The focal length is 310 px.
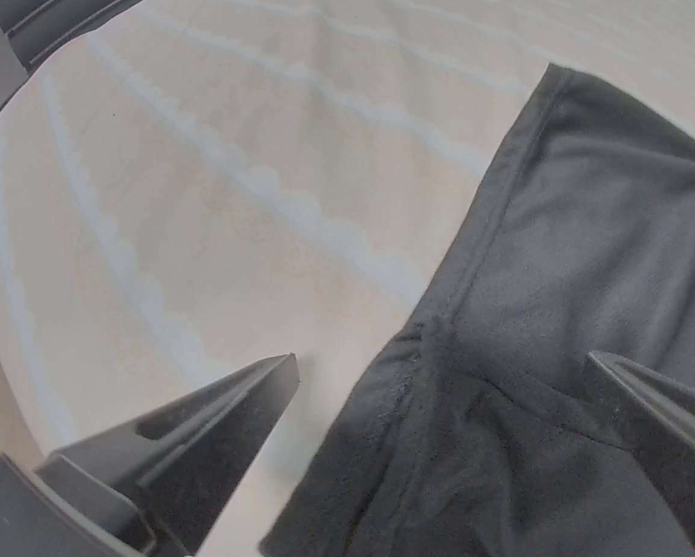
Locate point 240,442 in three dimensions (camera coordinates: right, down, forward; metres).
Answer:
(-0.028, 0.041, 0.079)

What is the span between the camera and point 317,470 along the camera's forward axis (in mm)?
107

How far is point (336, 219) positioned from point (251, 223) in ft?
0.135

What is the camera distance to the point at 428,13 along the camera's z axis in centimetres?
21.2

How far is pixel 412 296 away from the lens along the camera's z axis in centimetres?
12.6

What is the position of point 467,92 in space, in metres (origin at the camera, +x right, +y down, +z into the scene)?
(0.072, -0.117, 0.165)

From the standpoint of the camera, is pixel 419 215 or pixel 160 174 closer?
pixel 419 215

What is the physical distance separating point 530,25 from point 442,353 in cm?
30.0

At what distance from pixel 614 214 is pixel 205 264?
0.198 m

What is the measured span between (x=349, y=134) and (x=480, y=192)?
0.261 ft

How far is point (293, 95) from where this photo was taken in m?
0.182

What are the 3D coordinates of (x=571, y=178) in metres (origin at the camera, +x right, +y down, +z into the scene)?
(0.113, -0.048, 0.126)

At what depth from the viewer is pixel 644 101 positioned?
14.4cm

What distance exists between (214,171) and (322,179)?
0.206 ft

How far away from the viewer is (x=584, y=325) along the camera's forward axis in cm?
10.4

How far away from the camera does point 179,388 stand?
0.127 meters

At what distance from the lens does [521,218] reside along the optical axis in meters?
0.125

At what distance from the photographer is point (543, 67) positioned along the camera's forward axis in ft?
0.555

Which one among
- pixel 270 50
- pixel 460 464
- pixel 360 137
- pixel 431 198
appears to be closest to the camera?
pixel 460 464

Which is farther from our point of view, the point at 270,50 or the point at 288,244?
the point at 270,50

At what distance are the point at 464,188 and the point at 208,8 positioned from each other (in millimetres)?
364

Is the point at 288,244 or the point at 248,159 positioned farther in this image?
the point at 248,159

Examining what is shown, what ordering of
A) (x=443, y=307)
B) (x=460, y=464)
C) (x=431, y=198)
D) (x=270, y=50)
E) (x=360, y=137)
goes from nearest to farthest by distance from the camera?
(x=460, y=464) < (x=443, y=307) < (x=431, y=198) < (x=360, y=137) < (x=270, y=50)
